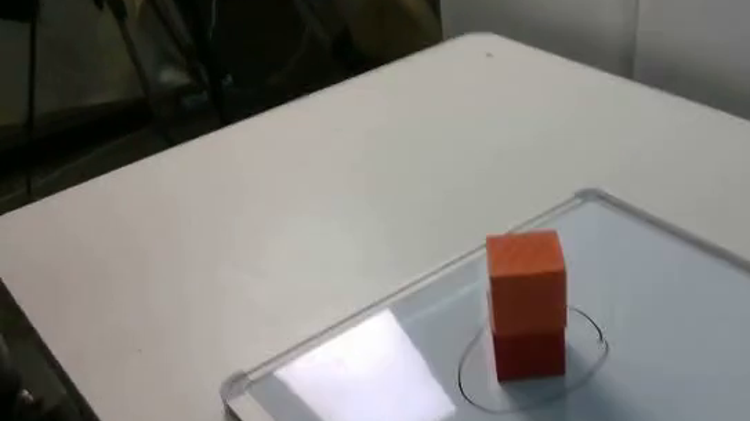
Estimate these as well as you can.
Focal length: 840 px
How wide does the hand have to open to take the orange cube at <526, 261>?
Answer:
Approx. 1.9 inches.
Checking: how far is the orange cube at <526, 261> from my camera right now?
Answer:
Approx. 21.5 inches.
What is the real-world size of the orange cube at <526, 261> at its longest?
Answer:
Approx. 2.7 inches.
